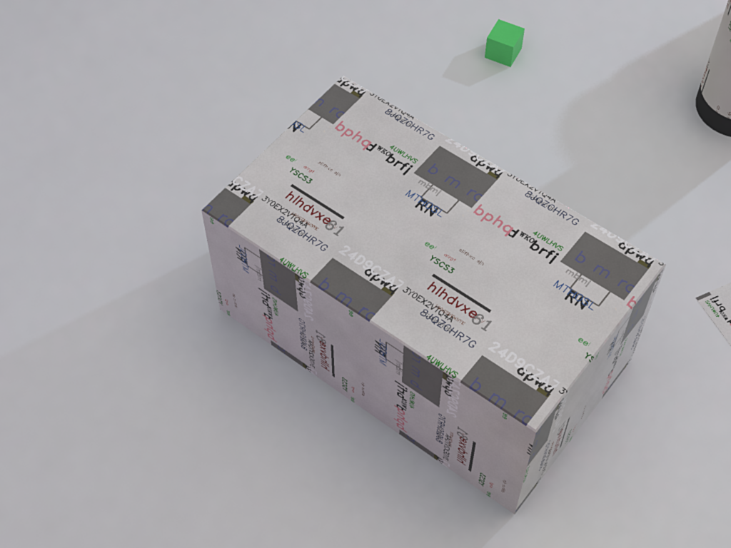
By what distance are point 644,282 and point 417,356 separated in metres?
0.113

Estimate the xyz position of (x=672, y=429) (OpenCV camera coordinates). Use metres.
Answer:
(0.158, 0.080, 0.635)

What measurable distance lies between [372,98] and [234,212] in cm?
9.8

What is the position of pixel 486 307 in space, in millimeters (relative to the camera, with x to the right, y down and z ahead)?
(55, 15, 566)

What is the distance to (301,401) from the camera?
25.35 inches

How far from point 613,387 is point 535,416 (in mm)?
126

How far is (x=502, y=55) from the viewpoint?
767 millimetres

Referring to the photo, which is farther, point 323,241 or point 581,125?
point 581,125

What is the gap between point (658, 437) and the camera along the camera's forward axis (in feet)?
2.075

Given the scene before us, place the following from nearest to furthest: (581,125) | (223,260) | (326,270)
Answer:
1. (326,270)
2. (223,260)
3. (581,125)

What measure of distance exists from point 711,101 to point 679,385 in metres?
0.185

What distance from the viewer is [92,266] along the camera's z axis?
690 millimetres

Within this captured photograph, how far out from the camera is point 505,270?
1.895ft

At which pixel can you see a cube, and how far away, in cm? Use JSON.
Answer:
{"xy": [504, 43], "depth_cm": 75.9}

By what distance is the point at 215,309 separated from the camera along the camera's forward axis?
675 mm

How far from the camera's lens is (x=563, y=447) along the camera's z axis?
0.624m

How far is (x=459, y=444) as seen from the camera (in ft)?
1.947
